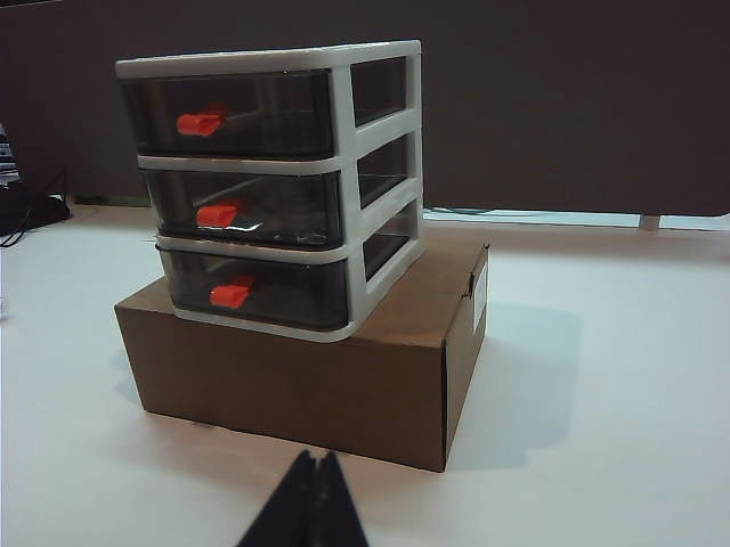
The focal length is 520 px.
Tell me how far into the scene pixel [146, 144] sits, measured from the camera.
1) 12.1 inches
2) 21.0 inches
1)
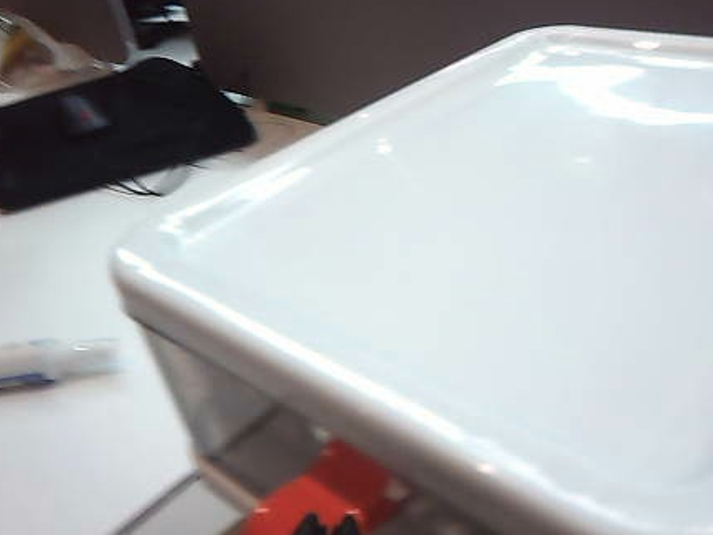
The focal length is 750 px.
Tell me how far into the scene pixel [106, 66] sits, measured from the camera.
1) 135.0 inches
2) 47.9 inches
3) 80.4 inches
2)
